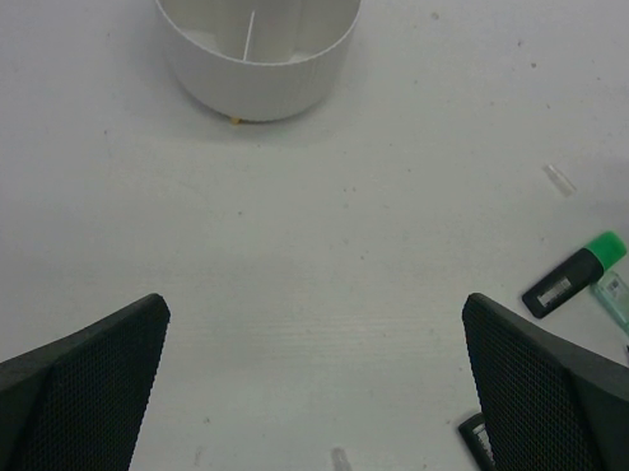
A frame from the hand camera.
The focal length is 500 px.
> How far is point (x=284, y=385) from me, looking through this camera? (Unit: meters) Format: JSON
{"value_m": 0.355}
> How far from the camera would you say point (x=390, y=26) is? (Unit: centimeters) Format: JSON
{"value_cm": 47.1}
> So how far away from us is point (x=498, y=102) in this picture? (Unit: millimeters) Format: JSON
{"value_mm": 460}
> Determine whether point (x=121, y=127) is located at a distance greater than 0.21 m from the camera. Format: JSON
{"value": true}
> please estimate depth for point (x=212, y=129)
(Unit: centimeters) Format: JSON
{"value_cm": 41.1}
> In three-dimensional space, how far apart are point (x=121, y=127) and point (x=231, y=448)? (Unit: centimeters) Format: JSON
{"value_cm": 25.8}
